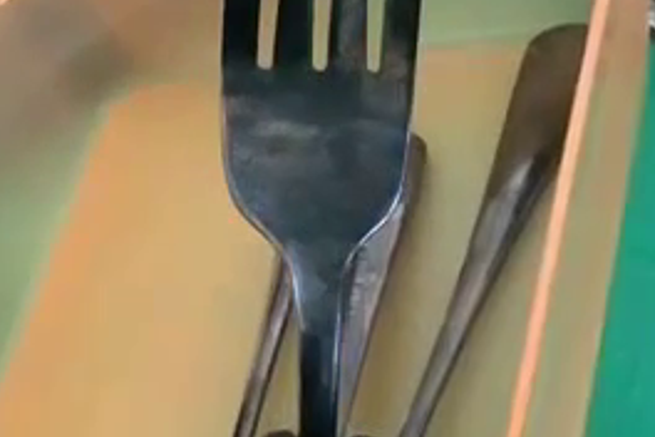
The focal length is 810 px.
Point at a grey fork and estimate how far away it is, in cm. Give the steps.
Position in the image: (313, 120)
Opposite edges: (227, 168), (400, 180)
Apparent size = √((400 − 227)² + (180 − 168)²) = 173 px
Physical size ≈ 2.2 cm
Distance = focal length × physical size ÷ apparent size = 810 × 2.2 ÷ 173 = 10.3 cm
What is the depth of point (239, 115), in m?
0.10
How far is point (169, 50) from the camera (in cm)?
25.0
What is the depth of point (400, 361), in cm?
18.3
